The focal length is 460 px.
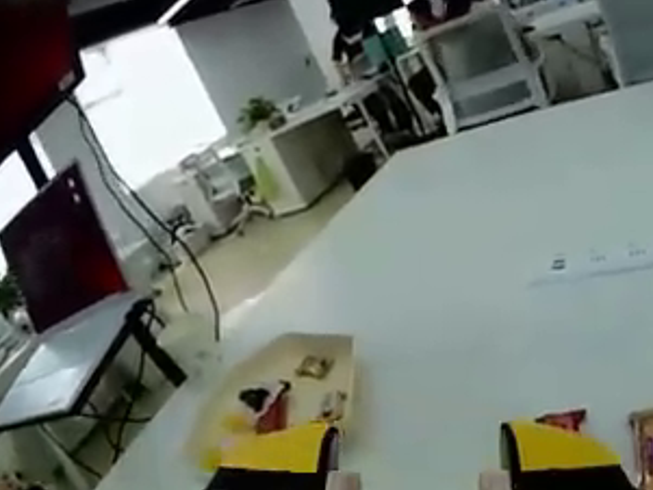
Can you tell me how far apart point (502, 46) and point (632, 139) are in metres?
1.46

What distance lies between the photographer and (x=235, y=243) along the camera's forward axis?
14.178ft

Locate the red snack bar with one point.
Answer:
(560, 421)

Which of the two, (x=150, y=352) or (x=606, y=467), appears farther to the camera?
(x=150, y=352)

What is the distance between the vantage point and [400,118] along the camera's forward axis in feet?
14.25

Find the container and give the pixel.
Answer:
[265, 393]

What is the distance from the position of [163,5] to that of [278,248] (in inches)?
138.13

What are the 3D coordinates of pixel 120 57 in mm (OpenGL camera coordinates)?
(-2501, 2077, -4652)

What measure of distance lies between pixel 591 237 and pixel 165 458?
0.55 m

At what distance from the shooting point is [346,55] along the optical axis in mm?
4231

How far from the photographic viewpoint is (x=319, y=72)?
6.44 metres

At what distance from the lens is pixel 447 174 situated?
32.38 inches

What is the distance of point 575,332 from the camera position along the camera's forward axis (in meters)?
0.34

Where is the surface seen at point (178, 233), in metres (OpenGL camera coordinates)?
(-1.591, 0.106, -4.748)

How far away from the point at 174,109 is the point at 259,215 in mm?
1794

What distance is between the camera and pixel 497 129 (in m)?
0.92

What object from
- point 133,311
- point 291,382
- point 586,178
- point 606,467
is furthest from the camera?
point 133,311

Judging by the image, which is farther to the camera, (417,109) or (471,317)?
(417,109)

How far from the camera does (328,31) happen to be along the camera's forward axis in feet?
18.82
